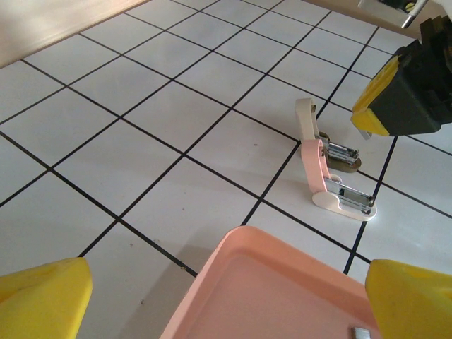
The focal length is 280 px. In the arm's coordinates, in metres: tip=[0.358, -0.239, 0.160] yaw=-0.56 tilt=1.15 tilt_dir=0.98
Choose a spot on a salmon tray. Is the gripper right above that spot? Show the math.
Salmon tray: at (212, 279)
Spot straight below the gripper: below the image
Error right in the image ~ -0.002 m
Error up in the image ~ 0.043 m
Image right, in the arm's axes = (cos(yaw), sin(yaw)) = (cos(-0.56), sin(-0.56)) = (0.847, -0.531)
Image up, in the arm's axes = (-sin(yaw), cos(yaw)) = (0.531, 0.847)
Move = error right * image right + error up * image up = -0.002 * (0.847, -0.531) + 0.043 * (0.531, 0.847) = (0.021, 0.037) m
Goal = tip + move = (0.358, -0.239) + (0.021, 0.037) = (0.379, -0.202) m
Distance to move = sqrt(0.021**2 + 0.037**2) = 0.043 m
Lined up (within 0.02 m)? 0.043 >= 0.02, so no
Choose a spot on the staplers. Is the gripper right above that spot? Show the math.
Staplers: at (314, 166)
Spot straight below the gripper: below the image
Error right in the image ~ 0.085 m
Error up in the image ~ 0.130 m
Image right, in the arm's axes = (cos(yaw), sin(yaw)) = (cos(-0.56), sin(-0.56)) = (0.847, -0.531)
Image up, in the arm's axes = (-sin(yaw), cos(yaw)) = (0.531, 0.847)
Move = error right * image right + error up * image up = 0.085 * (0.847, -0.531) + 0.130 * (0.531, 0.847) = (0.141, 0.065) m
Goal = tip + move = (0.358, -0.239) + (0.141, 0.065) = (0.499, -0.174) m
Distance to move = sqrt(0.141**2 + 0.065**2) = 0.155 m
Lined up (within 0.02 m)? 0.155 >= 0.02, so no
